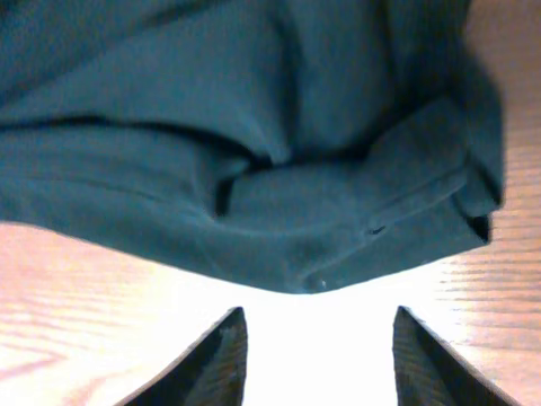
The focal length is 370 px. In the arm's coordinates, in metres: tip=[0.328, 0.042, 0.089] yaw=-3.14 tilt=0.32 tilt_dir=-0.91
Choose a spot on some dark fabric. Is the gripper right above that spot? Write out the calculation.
Dark fabric: at (253, 140)
Going straight down, the gripper lands at: (355, 243)
Error right in the picture ≈ -0.054 m
Error up in the picture ≈ 0.048 m
Picture right, in the arm's axes = (cos(yaw), sin(yaw)) = (cos(-3.14), sin(-3.14)) = (-1.000, -0.002)
Picture up, in the arm's axes = (-sin(yaw), cos(yaw)) = (0.002, -1.000)
Move = error right × picture right + error up × picture up = -0.054 × (-1.000, -0.002) + 0.048 × (0.002, -1.000) = (0.054, -0.048) m
Goal = tip + move = (0.328, 0.042) + (0.054, -0.048) = (0.382, -0.006) m
Length of the move = √(0.054² + (-0.048)²) = 0.072 m
Lined up (within 0.02 m)? 0.072 ≥ 0.02, so no
